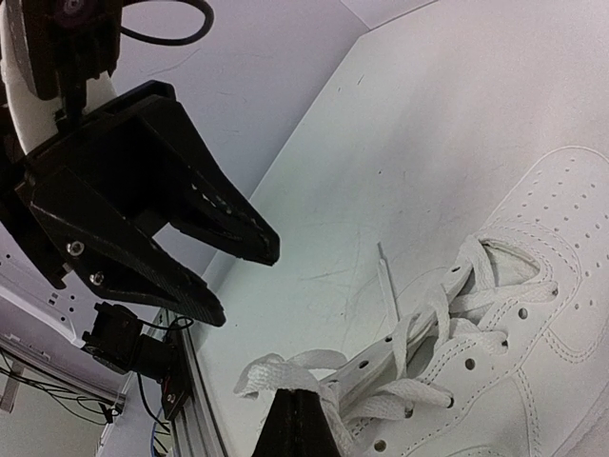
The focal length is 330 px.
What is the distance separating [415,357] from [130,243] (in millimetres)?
101

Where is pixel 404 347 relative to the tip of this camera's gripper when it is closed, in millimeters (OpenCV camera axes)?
(33, -12, 5)

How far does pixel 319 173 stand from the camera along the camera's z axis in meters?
0.446

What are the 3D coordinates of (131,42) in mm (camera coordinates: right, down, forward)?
(-329, -369, 521)

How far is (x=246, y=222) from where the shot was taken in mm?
117

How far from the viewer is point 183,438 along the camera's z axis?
0.339 metres

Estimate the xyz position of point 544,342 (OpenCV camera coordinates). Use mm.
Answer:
(84, 39, 85)

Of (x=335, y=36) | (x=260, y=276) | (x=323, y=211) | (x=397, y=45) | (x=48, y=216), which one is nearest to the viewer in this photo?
(x=48, y=216)

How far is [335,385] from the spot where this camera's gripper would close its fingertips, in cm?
1.2

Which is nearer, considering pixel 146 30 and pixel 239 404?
pixel 239 404

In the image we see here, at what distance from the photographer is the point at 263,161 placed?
65.4cm

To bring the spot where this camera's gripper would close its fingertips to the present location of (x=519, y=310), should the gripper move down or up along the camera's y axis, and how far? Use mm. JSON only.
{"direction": "up", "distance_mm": 23}

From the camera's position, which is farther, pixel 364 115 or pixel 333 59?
pixel 333 59

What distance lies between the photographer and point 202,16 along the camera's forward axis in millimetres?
566

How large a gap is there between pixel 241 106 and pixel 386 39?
1.030 feet

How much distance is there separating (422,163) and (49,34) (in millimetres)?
289

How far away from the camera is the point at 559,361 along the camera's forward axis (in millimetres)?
82

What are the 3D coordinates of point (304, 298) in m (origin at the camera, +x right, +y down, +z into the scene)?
(0.007, 0.069, 0.322)

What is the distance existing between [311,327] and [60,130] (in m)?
0.250

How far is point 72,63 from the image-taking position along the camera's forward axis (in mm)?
81

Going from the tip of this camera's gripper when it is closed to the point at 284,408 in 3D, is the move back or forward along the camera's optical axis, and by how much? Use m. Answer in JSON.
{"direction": "back", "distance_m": 0.017}

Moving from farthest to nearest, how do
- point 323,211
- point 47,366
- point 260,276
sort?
1. point 47,366
2. point 260,276
3. point 323,211

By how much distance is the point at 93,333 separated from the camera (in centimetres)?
37.1

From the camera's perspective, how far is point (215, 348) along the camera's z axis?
1.384 feet

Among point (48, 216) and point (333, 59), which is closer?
point (48, 216)

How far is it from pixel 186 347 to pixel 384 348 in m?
0.448

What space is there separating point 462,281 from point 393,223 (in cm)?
16.9
